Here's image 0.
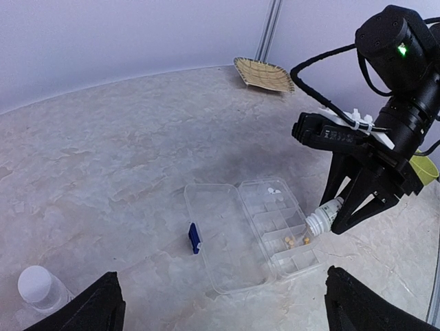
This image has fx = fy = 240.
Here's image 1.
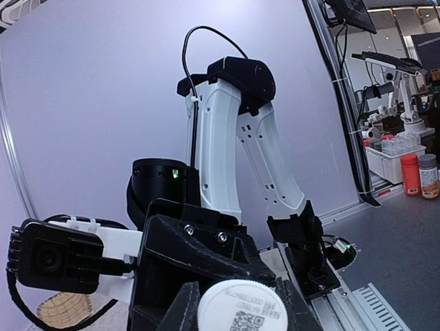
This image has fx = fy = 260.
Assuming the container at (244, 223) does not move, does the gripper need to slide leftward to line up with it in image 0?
no
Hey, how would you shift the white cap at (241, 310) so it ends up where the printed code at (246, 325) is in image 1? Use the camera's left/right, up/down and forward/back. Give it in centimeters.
right by 0.2cm, then down by 0.4cm, then back by 0.2cm
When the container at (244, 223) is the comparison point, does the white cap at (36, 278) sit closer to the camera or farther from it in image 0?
closer
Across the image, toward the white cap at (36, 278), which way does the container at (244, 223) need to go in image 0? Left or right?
left
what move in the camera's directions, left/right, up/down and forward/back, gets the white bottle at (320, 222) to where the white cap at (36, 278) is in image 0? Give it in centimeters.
left by 22.9cm, then down by 1.9cm, then back by 11.2cm
